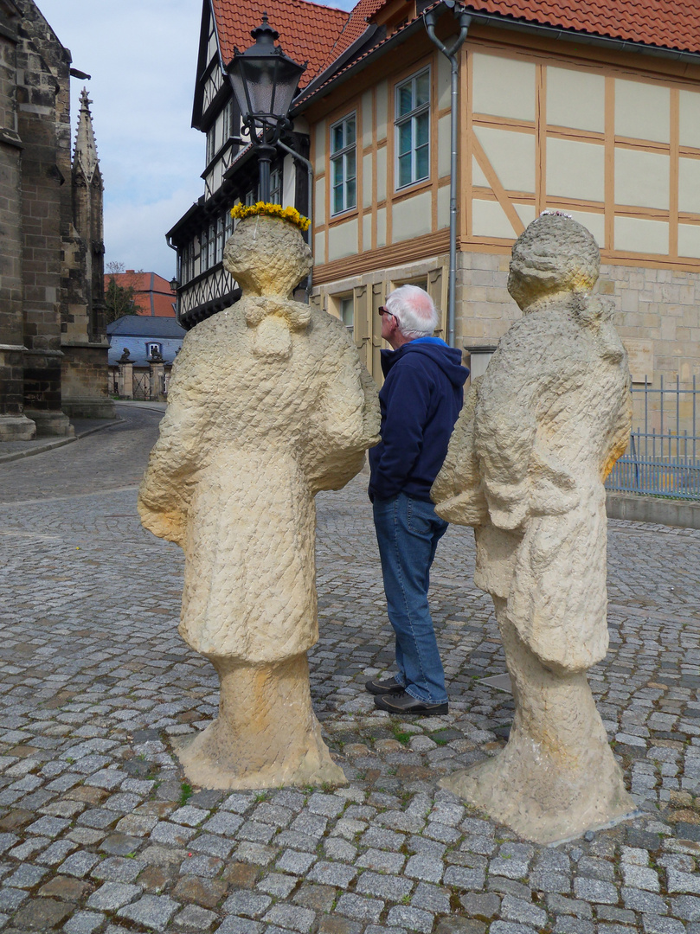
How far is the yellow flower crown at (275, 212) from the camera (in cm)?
291.2
